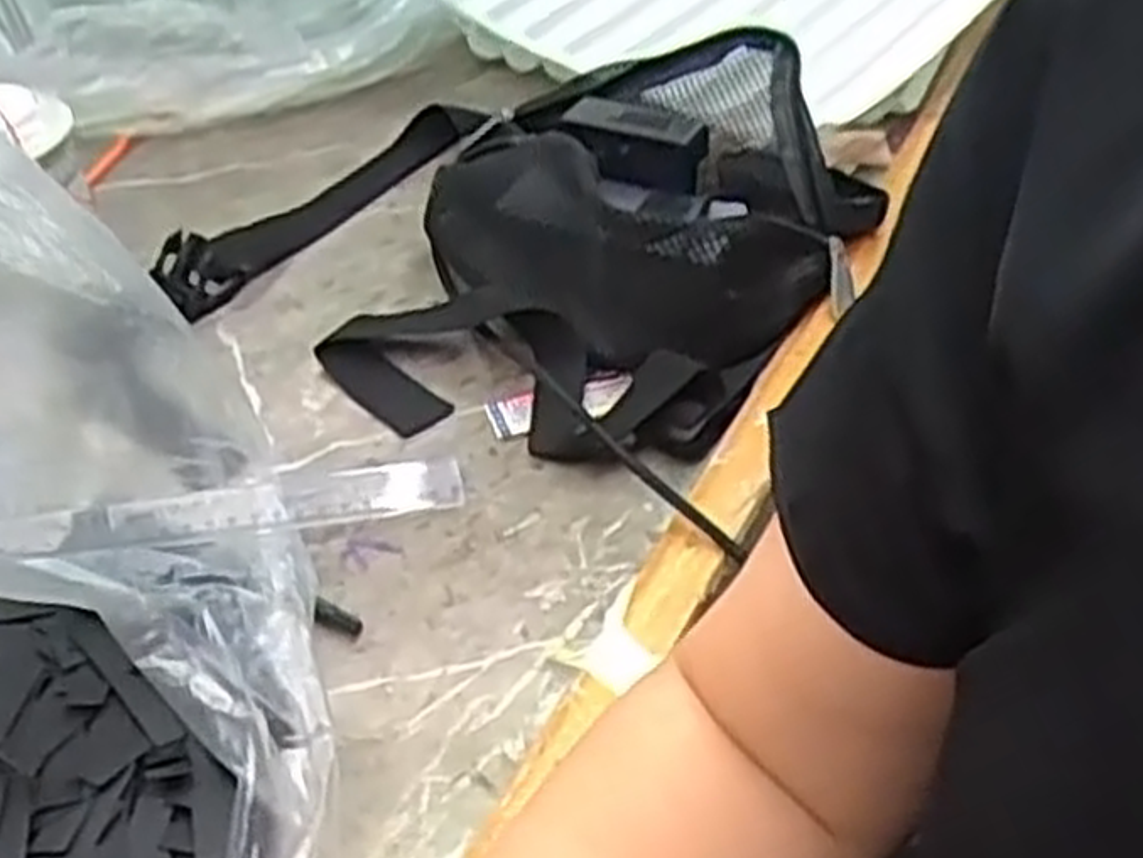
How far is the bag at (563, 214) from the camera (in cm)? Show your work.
Opposite edges: (173, 301), (820, 141)
True size ~ 36.0 cm
Size in the image = sqrt((820 - 173)**2 + (301 - 141)**2) = 666 px
Focal length ~ 1280 px
Distance from the camera = focal length * true size / size in the image = 1280 * 36.0 / 666 = 69.2 cm
